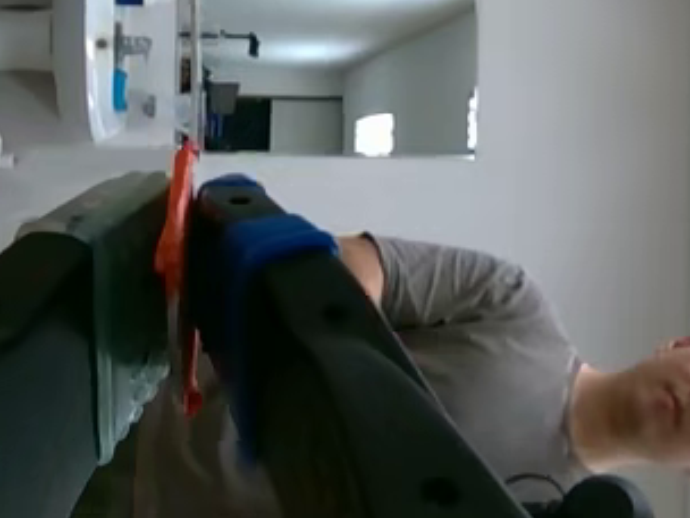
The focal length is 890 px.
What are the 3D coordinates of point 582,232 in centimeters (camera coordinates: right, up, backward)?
(68.7, 8.1, -265.9)

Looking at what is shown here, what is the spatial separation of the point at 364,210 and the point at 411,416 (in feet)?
8.204

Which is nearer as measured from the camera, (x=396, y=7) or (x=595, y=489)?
(x=595, y=489)

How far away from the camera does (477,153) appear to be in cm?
259.3

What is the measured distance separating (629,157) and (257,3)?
3.879 ft

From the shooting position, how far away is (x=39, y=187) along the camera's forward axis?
2297 mm

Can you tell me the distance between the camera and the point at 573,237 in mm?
2657

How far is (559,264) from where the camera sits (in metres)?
2.661

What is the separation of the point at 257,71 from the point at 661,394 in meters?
1.879

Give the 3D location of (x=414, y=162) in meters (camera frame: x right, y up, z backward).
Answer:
(0.196, 0.280, -2.575)

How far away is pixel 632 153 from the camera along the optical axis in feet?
8.693

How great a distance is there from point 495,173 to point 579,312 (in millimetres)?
478

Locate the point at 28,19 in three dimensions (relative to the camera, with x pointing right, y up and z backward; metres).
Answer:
(-0.822, 0.621, -2.206)

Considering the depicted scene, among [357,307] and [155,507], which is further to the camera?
[155,507]

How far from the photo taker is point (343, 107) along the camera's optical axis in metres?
2.684

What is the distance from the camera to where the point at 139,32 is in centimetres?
240.6

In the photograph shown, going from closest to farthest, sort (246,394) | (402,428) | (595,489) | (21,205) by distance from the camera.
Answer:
(402,428) → (246,394) → (595,489) → (21,205)

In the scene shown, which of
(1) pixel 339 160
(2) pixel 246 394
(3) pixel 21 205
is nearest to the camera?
(2) pixel 246 394

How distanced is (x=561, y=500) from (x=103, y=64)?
65.69 inches

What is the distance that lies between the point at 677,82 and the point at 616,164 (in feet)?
0.989

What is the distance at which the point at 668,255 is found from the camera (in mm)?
2699

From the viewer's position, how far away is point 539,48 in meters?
2.576

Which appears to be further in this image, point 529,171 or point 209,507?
point 529,171
